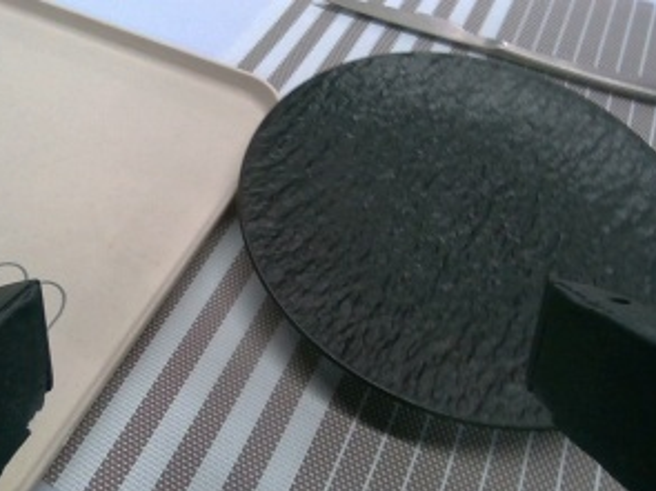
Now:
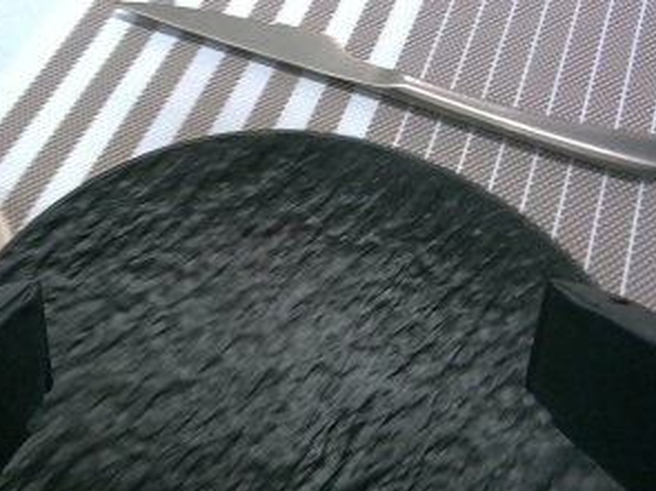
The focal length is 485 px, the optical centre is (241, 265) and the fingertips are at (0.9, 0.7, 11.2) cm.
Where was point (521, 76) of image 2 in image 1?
[577, 45]
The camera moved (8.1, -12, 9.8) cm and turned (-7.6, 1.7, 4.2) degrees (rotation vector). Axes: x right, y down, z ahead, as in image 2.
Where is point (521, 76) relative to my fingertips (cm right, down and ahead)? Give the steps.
In image 1: (577, 45)
Lens distortion: small
Without the rotation = (577, 45) rotated by (7.6, -1.7, -4.2) degrees = (560, -58)
Disparity in y = -58 − 76 = -134 px
Pixels from centre = -58 − 265 = -323 px
Depth = (focal length × move down − pixels from centre × move ahead) ÷ disparity = (485 × (-12) − (-323) × 9.8) ÷ (-134) = (-5820 − (-3165.4)) ÷ (-134) = -2654.6 ÷ (-134) = 19.8 cm
Right of the camera = (x − centre x) × depth ÷ focal length = (521 − 241) × 19.8 ÷ 485 = 11.4 cm
Down from the camera = (y − centre y) × depth ÷ focal length = (76 − 265) × 19.8 ÷ 485 = -7.7 cm
From the fingertips = (right, down, depth) − fingertips = (11.4, -7.7, 19.8) − (0.9, 0.7, 11.2) = (10.5, -8.4, 8.6) cm
Between the fingers? no
